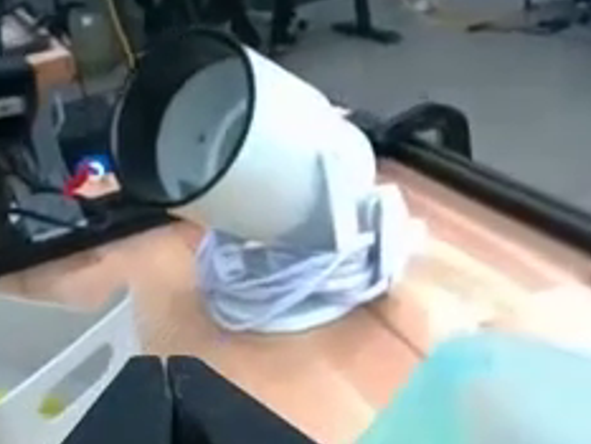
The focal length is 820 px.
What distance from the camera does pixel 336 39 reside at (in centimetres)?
487.7

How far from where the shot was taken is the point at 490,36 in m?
4.309

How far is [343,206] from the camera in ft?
1.717

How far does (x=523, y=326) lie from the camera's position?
513 millimetres

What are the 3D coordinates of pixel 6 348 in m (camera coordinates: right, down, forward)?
(-0.187, 0.083, 0.517)

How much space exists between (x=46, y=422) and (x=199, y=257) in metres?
0.235

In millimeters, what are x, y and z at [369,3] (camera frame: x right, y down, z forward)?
(377, -1210, 4917)

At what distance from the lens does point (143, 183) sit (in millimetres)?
504

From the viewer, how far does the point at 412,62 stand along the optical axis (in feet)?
13.561

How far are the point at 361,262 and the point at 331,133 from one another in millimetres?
83

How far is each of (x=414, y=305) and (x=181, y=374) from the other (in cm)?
45.9

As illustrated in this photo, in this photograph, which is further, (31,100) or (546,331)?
(31,100)

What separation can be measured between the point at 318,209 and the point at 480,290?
0.387 ft

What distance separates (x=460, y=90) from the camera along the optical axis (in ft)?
11.880

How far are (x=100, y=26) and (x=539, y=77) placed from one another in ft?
7.258

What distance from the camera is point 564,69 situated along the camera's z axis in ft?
11.897

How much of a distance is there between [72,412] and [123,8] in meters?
4.341

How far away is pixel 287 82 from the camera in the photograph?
49.0cm

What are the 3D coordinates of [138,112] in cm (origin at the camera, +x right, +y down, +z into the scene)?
(-10.0, -6.9, 52.3)
